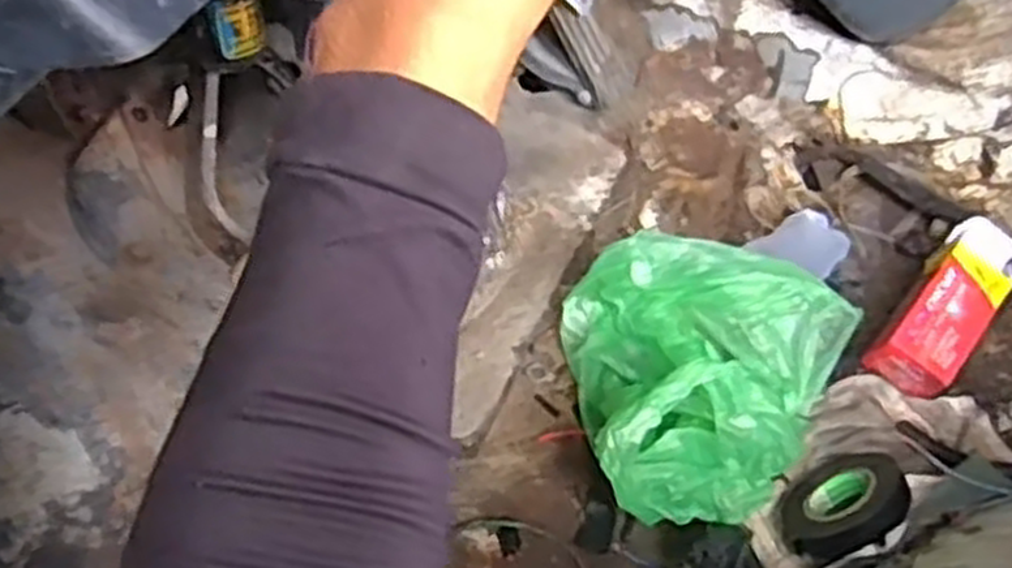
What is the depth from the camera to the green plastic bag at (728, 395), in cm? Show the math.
Edge pixels: (559, 326), (857, 326)
Actual size across the view ≈ 15.9 cm
Size in the image = 857 − 559 = 298 px
Focal length ≈ 1020 px
Depth = focal length × actual size / size in the image = 1020 × 15.9 / 298 = 54.4 cm
